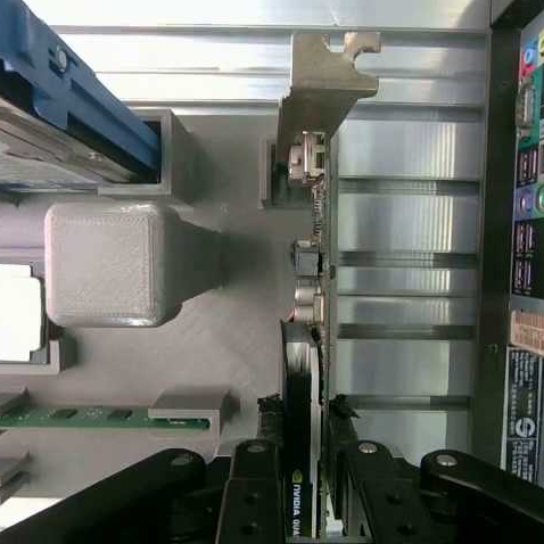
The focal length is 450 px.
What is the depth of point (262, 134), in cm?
23.8
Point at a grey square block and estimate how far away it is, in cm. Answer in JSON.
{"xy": [102, 261], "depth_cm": 10.0}
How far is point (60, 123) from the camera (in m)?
0.120
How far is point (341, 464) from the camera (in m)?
0.109
